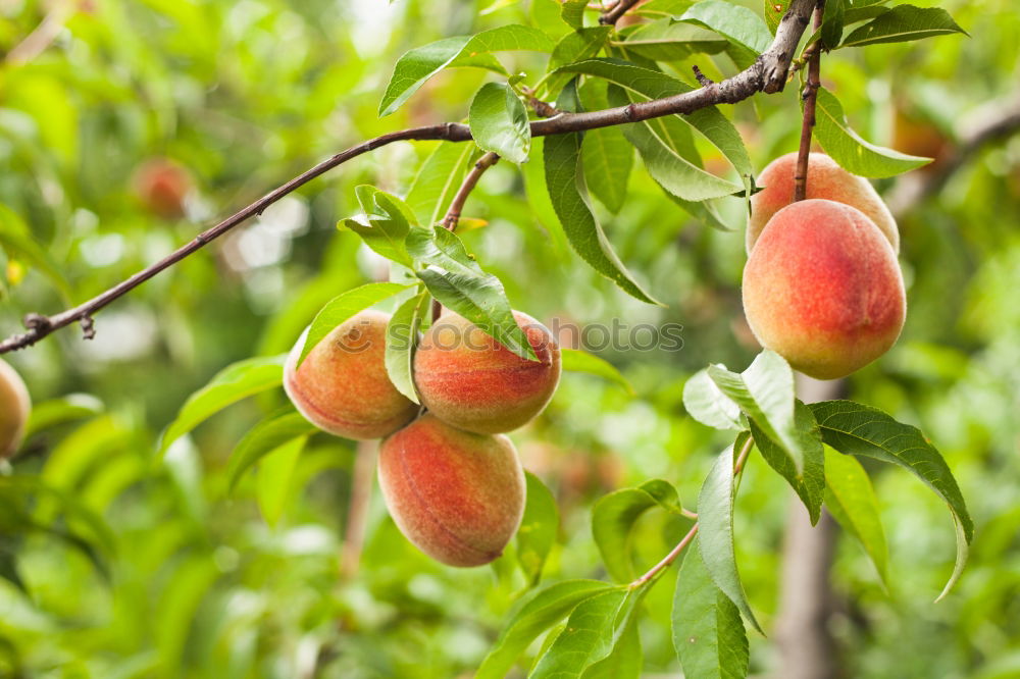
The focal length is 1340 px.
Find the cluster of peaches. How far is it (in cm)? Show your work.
Location: (441, 439)
Endpoints: (337, 327), (522, 511)
Size in the image = √((522 - 337)² + (511 - 327)²) = 261 px
Actual size ≈ 10.5 cm
Distance = focal length · actual size / size in the image = 1340 · 10.5 / 261 = 53.9 cm
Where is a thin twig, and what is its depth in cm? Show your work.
Location: (693, 528)
Endpoints: (635, 587), (754, 440)
Size in the image = √((754 - 635)² + (587 - 440)²) = 189 px
Actual size ≈ 7.1 cm
Distance = focal length · actual size / size in the image = 1340 · 7.1 / 189 = 50.3 cm
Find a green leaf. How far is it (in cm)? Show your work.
Location: (901, 452)
Endpoints: (823, 401), (972, 531)
Size in the image = √((972 - 823)² + (531 - 401)²) = 198 px
Actual size ≈ 6.8 cm
Distance = focal length · actual size / size in the image = 1340 · 6.8 / 198 = 46.0 cm
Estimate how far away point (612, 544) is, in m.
0.559
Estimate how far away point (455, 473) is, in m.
0.539
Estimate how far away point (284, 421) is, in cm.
59.0
